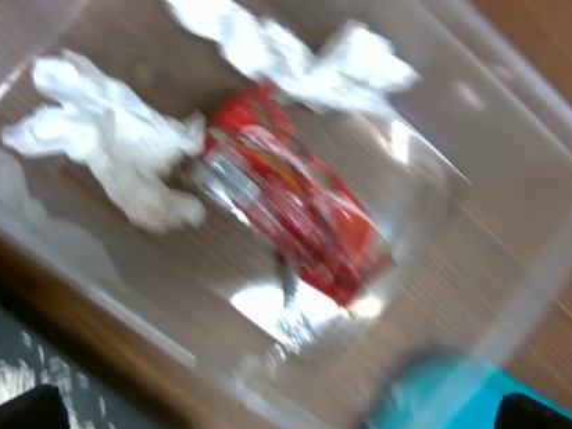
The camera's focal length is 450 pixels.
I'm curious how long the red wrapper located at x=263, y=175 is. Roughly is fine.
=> That's around 13 centimetres.
